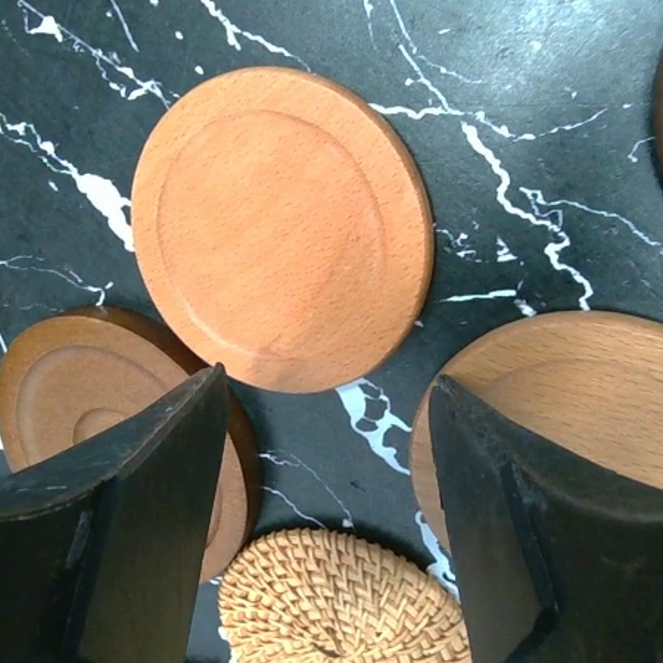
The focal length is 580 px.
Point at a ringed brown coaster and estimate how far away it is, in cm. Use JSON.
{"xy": [282, 217], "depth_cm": 15.4}
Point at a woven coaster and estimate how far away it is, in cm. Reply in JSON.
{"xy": [305, 595], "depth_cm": 19.6}
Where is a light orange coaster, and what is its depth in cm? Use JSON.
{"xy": [626, 391], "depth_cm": 13.5}
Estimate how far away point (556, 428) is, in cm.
14.5
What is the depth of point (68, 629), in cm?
6.8
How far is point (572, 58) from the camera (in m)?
0.12
